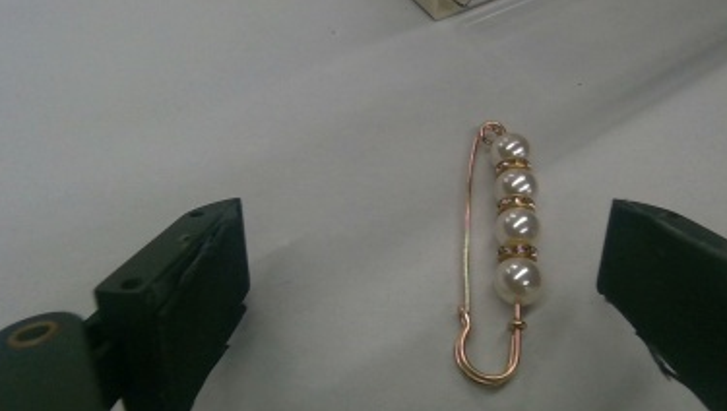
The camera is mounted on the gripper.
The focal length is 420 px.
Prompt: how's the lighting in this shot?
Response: it's fairly dim and flat, with soft shadows across the surface and small bright highlights on the shiny parts.

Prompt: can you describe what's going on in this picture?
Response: a gold-toned safety pin style brooch with four pearly beads lies on a pale grey-white surface. two dark gripper jaws reach in from the left and right, with the pin in the gap between them. a bit of another object is just visible at the top edge.

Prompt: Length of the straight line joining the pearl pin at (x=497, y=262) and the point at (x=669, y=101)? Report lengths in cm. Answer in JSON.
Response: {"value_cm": 9.7}

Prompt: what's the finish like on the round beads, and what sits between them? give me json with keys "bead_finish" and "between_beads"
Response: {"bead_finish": "smooth and shiny, pearl-like", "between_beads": "gold-toned sparkly spacer rings"}

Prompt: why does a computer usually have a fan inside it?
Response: it moves air over the hot parts, like the processor, so they don't overheat.

